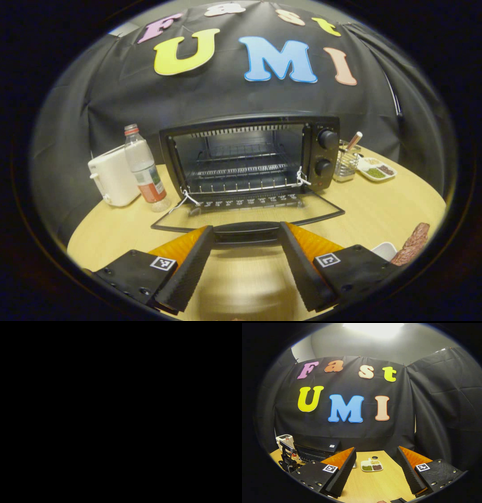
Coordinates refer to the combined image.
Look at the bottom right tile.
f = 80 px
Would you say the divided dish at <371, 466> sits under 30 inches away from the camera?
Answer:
Yes.
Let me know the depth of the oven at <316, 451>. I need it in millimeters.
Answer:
About 381 millimeters.
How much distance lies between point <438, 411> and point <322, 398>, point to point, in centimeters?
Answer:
About 111.4 centimeters.
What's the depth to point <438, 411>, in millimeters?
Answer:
About 459 millimeters.
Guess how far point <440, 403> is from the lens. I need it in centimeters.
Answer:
About 43.0 centimeters.
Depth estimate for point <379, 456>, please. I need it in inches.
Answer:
About 23.4 inches.
